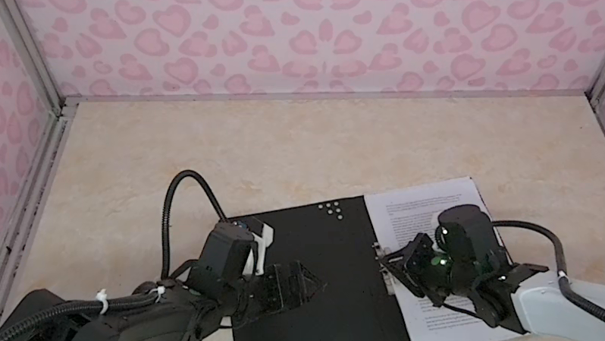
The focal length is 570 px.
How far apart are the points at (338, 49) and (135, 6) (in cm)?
41.4
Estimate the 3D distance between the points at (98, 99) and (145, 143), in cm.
18.5
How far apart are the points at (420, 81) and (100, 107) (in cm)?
70.1
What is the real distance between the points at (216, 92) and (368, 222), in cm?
46.6
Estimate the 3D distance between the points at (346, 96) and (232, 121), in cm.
25.8
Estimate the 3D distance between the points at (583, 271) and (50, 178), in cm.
100.2
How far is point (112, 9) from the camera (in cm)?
109.6
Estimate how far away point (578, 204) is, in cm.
106.0
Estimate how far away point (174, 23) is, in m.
1.125
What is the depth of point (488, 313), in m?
0.685
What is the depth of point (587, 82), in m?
1.257
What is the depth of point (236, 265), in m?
0.750
